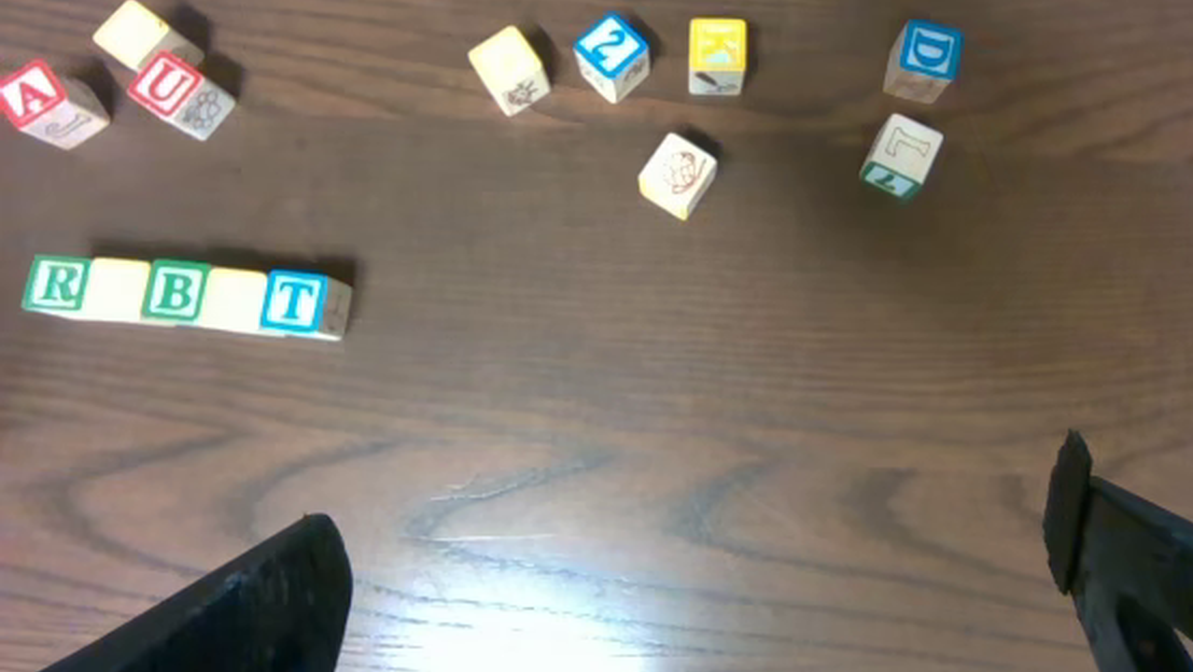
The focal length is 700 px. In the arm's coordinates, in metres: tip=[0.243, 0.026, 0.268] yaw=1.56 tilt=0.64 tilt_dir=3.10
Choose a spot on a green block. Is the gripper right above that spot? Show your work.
Green block: at (179, 278)
Where the gripper would land: (672, 476)
Offset right in the image ≈ -0.251 m
Offset up in the image ≈ 0.095 m
Image right, in the arm's axes = (cos(yaw), sin(yaw)) = (cos(1.56), sin(1.56)) = (0.011, 1.000)
Image up, in the arm's axes = (-sin(yaw), cos(yaw)) = (-1.000, 0.011)
Move = offset right · image right + offset up · image up = -0.251 · (0.011, 1.000) + 0.095 · (-1.000, 0.011) = (-0.098, -0.250) m
Goal = tip + move = (0.243, 0.026) + (-0.098, -0.250) = (0.145, -0.224) m
Length of the move = √((-0.098)² + (-0.250)²) = 0.269 m
Lined up (within 0.02 m)? 0.269 ≥ 0.02, so no
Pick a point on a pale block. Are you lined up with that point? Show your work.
Pale block: at (677, 175)
Where the gripper would land: (672, 476)
Offset right in the image ≈ 0.000 m
Offset up in the image ≈ 0.153 m
Image right, in the arm's axes = (cos(yaw), sin(yaw)) = (cos(1.56), sin(1.56)) = (0.011, 1.000)
Image up, in the arm's axes = (-sin(yaw), cos(yaw)) = (-1.000, 0.011)
Move = offset right · image right + offset up · image up = 0.000 · (0.011, 1.000) + 0.153 · (-1.000, 0.011) = (-0.153, 0.002) m
Goal = tip + move = (0.243, 0.026) + (-0.153, 0.002) = (0.090, 0.028) m
Length of the move = √((-0.153)² + 0.002²) = 0.153 m
Lined up (within 0.02 m)? 0.153 ≥ 0.02, so no
